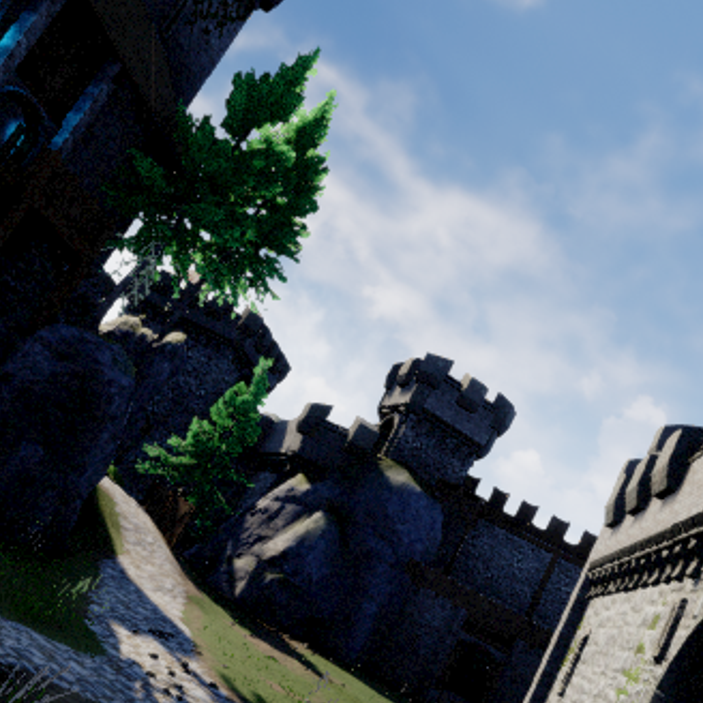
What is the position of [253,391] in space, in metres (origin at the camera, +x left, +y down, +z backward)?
(5.33, 2.37, -37.17)

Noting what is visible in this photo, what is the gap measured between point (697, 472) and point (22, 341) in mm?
17924

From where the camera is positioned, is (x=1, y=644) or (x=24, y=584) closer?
(x=1, y=644)

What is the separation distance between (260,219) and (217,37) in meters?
8.88

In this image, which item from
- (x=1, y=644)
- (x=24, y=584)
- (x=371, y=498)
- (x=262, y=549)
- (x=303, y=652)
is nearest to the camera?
(x=1, y=644)

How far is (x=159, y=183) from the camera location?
75.4 feet

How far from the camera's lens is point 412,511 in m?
35.7

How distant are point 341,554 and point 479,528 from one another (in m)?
11.5

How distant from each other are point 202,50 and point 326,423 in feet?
65.4

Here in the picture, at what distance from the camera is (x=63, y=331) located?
62.5 feet

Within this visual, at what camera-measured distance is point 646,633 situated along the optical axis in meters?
16.2

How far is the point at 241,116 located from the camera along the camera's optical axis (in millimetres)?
23674

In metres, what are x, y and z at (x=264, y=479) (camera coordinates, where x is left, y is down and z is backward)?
(5.82, 8.71, -44.91)

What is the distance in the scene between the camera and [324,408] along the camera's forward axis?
1588 inches

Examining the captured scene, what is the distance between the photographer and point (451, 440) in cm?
4106

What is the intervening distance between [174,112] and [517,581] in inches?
1209

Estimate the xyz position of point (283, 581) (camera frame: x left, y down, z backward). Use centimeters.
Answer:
(318, 1086, -3092)

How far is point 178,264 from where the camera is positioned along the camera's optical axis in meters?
25.4

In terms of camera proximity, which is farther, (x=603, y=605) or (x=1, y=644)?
(x=603, y=605)

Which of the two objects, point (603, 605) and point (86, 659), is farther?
point (603, 605)

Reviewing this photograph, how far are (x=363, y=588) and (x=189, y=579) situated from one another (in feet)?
30.5

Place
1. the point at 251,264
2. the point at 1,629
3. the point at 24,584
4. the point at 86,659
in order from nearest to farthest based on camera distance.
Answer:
the point at 1,629
the point at 86,659
the point at 24,584
the point at 251,264

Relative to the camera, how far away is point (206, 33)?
101ft
